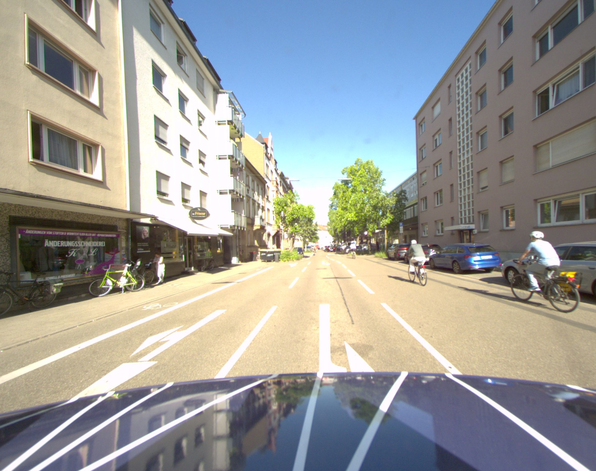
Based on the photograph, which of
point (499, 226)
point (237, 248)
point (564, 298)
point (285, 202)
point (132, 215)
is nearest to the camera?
point (564, 298)

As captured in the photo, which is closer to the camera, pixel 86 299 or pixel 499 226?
pixel 86 299

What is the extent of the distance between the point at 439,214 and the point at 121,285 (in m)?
23.6

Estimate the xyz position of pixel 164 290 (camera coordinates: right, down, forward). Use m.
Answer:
(-5.50, 2.34, 10.93)

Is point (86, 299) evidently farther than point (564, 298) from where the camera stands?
Yes

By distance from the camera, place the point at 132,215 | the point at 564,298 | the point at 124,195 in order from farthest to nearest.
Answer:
1. the point at 124,195
2. the point at 132,215
3. the point at 564,298

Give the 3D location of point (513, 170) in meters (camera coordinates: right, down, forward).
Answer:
(12.49, -3.73, 13.45)

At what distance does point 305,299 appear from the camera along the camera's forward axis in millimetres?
7803

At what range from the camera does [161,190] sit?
13823 millimetres

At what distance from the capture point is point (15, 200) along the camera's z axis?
21.3 ft

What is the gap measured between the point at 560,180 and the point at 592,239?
2971 millimetres

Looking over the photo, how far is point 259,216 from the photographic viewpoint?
3405cm

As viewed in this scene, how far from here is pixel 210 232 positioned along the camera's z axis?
15.9m

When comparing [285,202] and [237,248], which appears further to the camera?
[285,202]

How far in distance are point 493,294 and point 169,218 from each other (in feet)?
49.6

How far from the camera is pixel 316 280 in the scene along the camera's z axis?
1181 centimetres

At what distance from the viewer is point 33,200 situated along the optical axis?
6.88 meters

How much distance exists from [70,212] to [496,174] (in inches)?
803

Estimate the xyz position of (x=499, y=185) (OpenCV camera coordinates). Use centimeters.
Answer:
(1237, -307, 1434)

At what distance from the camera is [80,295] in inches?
359

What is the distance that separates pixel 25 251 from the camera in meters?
7.97

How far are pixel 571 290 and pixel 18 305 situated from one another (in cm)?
1301

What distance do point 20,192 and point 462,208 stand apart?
23.6 meters
